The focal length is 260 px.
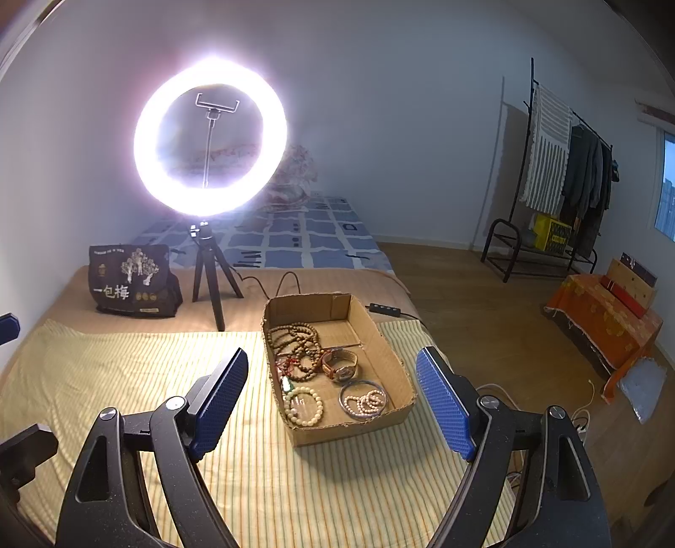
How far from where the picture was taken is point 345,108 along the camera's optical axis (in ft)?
4.586

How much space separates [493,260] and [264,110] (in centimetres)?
205.8

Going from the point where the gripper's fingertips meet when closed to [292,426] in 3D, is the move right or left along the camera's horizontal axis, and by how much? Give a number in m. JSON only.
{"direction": "left", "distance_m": 0.053}

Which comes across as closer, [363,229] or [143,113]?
[143,113]

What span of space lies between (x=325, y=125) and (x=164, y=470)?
5.718ft

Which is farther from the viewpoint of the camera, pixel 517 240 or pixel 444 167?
pixel 444 167

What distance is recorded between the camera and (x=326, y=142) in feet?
4.931

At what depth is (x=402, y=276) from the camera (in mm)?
1435

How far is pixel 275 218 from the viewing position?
1.125m

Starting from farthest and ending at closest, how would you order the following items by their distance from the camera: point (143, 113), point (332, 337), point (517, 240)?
point (517, 240)
point (332, 337)
point (143, 113)

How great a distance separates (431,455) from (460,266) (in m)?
1.614

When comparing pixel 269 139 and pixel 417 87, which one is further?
pixel 417 87

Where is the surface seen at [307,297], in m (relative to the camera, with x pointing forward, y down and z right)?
(0.478, 0.032, -0.046)

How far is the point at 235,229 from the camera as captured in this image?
96.7 centimetres

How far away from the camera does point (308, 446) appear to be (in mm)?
285

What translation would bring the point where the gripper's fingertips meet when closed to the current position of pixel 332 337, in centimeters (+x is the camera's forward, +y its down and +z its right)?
(33.8, 6.8, -0.1)

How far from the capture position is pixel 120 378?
1.005 feet

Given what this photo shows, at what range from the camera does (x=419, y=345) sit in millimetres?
470

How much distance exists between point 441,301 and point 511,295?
1.952ft

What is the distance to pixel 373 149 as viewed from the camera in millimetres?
1555

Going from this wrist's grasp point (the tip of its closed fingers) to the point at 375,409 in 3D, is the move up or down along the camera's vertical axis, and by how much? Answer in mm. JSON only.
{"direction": "down", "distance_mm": 146}

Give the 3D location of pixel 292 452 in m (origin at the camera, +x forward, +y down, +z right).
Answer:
(0.275, 0.218, -0.050)

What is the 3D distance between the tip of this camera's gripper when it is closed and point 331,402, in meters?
0.256

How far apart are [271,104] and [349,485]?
0.547 meters

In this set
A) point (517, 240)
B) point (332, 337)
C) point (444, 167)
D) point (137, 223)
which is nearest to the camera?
point (332, 337)

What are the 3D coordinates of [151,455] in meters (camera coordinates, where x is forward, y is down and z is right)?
(0.219, 0.230, -0.237)

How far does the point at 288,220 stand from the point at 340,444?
3.198ft
